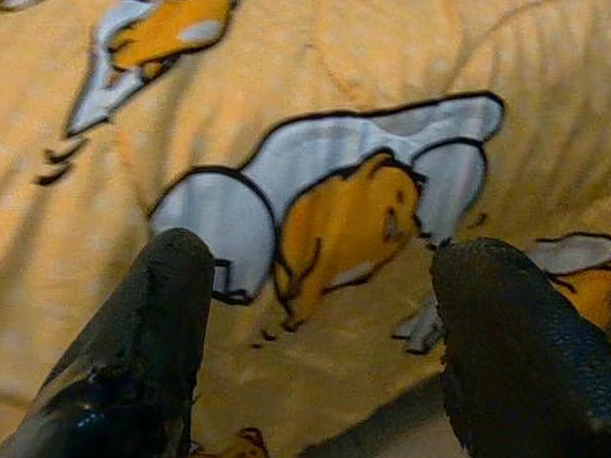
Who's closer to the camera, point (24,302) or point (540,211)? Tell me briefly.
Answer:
Point (24,302), it seems.
